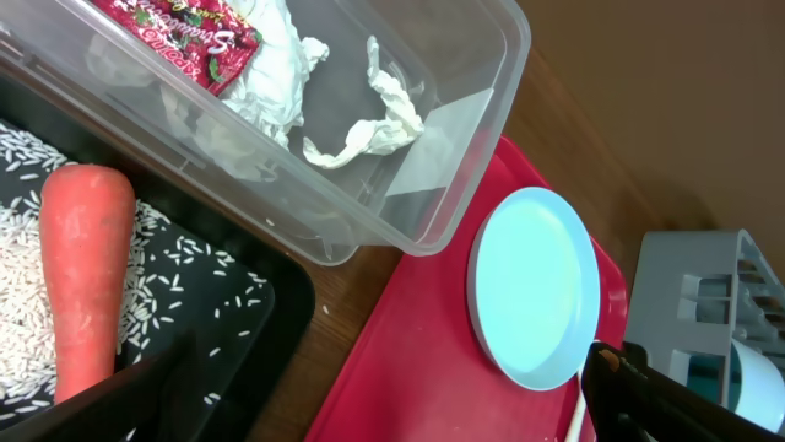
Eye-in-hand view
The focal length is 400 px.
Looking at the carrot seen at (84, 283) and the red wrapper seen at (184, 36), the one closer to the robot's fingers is the carrot.
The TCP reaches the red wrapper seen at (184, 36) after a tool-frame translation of 11.6 cm left, 6.9 cm up and 17.1 cm forward.
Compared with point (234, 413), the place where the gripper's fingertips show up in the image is higher.
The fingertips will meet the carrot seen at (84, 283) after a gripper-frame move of 13.6 cm left, 2.8 cm down and 7.3 cm forward.
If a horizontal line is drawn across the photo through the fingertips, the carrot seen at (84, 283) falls above it.
